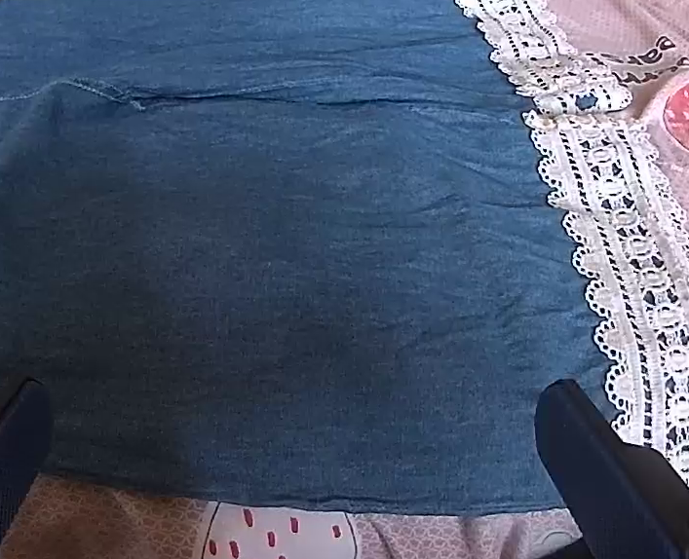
quick q: point (290, 499) farther from cam than point (637, 127)? Return a boolean.
False
Compute the depth of point (653, 355) in camera coordinates. (Unit: cm)
21.4 cm.
whether point (204, 205) is farther from the viewer than point (591, 490)
Return a boolean.
True
